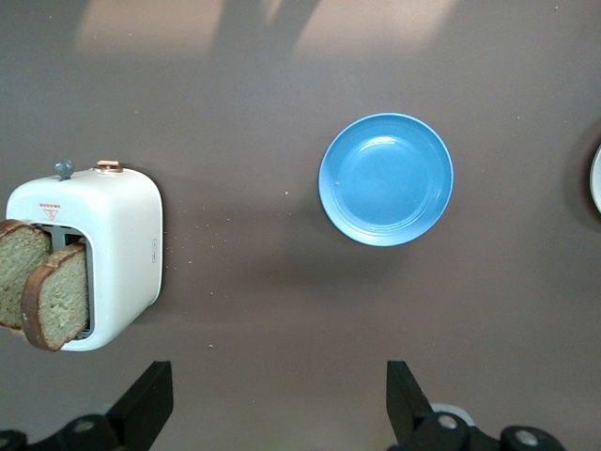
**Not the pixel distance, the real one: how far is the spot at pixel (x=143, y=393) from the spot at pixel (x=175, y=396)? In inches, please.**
Approx. 24.9 in.

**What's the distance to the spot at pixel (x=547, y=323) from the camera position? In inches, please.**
Approx. 24.3 in.

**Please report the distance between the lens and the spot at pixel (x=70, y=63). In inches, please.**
Approx. 21.1 in.

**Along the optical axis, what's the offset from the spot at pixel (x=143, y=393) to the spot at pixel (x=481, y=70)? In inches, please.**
Approx. 15.8 in.

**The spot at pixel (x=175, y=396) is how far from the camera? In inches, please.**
Approx. 26.5 in.

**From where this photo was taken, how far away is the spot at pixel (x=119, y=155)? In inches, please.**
Approx. 22.3 in.

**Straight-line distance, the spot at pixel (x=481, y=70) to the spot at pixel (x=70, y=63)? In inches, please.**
Approx. 23.8 in.

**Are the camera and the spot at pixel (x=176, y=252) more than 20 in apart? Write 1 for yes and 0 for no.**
1

